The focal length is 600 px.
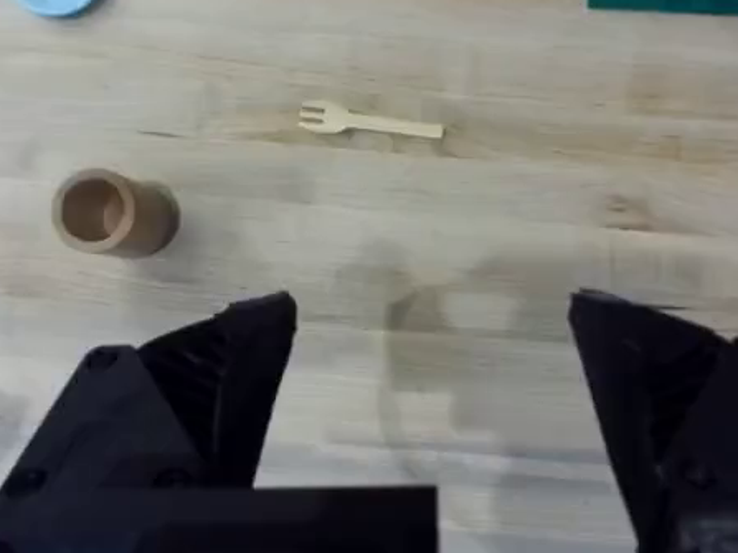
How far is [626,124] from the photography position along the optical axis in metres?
0.459

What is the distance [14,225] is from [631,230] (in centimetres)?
48.1

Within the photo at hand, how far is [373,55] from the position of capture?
0.478 metres

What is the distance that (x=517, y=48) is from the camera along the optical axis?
0.469m

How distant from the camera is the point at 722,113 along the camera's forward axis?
45.3cm

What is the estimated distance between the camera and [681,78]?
457 millimetres

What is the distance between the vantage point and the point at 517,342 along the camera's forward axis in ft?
1.509

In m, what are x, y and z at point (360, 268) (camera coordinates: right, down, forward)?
(-0.006, -0.007, 0.473)

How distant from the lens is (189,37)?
1.611ft

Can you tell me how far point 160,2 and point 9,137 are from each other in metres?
0.159

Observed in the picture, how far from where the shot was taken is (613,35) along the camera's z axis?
0.463 metres

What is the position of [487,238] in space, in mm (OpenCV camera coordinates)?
(93, -30, 465)

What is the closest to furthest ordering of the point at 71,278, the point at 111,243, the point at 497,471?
the point at 111,243
the point at 497,471
the point at 71,278

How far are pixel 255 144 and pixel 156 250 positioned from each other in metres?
0.111

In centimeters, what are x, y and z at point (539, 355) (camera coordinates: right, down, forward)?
(13.2, 6.1, 45.8)

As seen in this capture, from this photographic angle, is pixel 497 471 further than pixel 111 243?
Yes

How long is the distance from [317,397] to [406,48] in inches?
11.13

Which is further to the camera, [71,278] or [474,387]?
[71,278]

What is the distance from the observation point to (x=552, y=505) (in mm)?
453

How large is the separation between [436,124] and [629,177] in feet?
0.518

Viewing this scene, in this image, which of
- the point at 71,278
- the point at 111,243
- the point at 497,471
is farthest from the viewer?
the point at 71,278

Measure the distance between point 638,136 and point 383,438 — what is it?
309 mm
